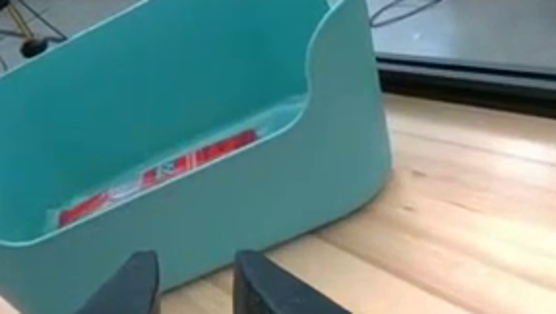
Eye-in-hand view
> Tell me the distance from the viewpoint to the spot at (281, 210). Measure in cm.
The depth is 35.0cm.
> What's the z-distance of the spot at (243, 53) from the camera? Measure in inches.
About 18.5in from the camera.
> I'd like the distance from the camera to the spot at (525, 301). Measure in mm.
About 287mm from the camera.
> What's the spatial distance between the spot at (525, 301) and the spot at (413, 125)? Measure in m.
Roughly 0.160m.
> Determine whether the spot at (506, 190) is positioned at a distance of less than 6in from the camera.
No
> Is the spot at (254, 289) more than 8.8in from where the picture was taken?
No
